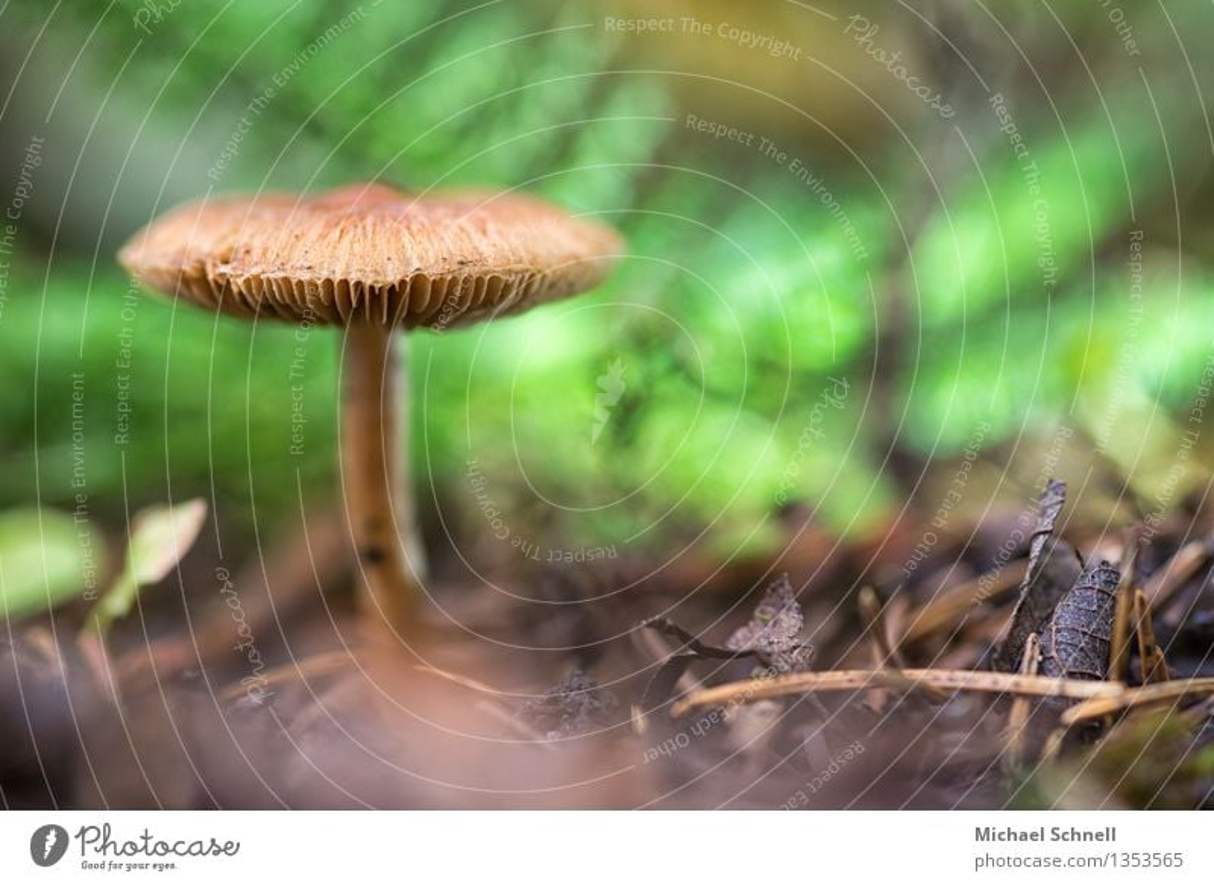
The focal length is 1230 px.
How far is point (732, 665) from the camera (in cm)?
10.2
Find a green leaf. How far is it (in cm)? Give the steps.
Position in the image: (150, 554)
Edges: (96, 626), (194, 498)
Size in pixels = √((194 - 96)² + (626 - 498)²) = 161 px
Real size ≈ 1.4 cm
Distance from the camera = focal length × real size / size in pixels = 1230 × 1.4 / 161 = 10.7 cm
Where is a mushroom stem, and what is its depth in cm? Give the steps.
Position in the image: (378, 477)
Edges: (366, 322), (399, 635)
Size in pixels = √((399 - 366)² + (635 - 322)²) = 315 px
Real size ≈ 2.7 cm
Distance from the camera = focal length × real size / size in pixels = 1230 × 2.7 / 315 = 10.5 cm
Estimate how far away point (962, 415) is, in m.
0.112
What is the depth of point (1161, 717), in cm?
9.8
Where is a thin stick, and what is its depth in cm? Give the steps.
Position in the image: (894, 679)
Edges: (671, 711), (1117, 683)
Size in pixels = √((1117 - 671)² + (711 - 683)²) = 447 px
Real size ≈ 3.7 cm
Distance from the camera = focal length × real size / size in pixels = 1230 × 3.7 / 447 = 10.2 cm
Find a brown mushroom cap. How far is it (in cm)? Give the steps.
Position in the image: (369, 257)
Edges: (119, 257), (615, 252)
Size in pixels = √((615 - 119)² + (257 - 252)²) = 496 px
Real size ≈ 3.6 cm
Distance from the camera = focal length × real size / size in pixels = 1230 × 3.6 / 496 = 8.9 cm
